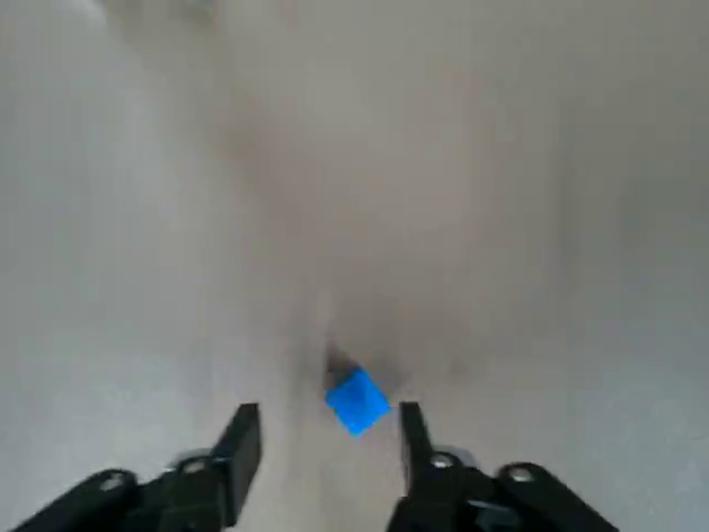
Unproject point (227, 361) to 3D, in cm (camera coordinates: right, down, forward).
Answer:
(-5.9, 4.3, 19.6)

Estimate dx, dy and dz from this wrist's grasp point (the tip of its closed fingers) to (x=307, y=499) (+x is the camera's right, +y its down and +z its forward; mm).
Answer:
(-13, 48, 33)

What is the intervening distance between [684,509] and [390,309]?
154mm

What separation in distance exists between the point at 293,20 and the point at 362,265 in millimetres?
130

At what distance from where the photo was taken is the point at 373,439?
191 mm

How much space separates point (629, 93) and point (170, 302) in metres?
0.245

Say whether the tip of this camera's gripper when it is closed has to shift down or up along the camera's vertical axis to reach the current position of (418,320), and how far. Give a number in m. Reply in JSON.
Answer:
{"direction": "up", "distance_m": 0.030}

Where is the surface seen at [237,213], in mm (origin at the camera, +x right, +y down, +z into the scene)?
(-56, -26, 204)

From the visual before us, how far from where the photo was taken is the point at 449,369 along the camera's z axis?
0.195 meters

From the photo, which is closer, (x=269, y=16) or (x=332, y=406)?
(x=332, y=406)

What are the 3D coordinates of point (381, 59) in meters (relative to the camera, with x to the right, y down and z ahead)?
(0.013, -0.105, 0.214)

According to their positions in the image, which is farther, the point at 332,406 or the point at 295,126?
the point at 295,126

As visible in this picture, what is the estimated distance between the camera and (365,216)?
20.4 centimetres

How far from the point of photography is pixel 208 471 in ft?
0.341

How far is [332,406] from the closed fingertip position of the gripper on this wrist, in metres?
0.032

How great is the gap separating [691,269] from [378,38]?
0.616 ft

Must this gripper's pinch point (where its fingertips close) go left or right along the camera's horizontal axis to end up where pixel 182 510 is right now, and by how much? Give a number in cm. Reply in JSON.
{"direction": "left", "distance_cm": 2.5}

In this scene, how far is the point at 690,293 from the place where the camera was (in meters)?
0.198

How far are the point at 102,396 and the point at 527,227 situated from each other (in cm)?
21.2

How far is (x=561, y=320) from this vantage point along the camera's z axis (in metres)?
0.197

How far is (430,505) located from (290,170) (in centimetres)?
16.2

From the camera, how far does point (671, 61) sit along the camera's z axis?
0.212 metres

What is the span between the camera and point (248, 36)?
0.216 metres

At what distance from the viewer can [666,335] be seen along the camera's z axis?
7.70 inches
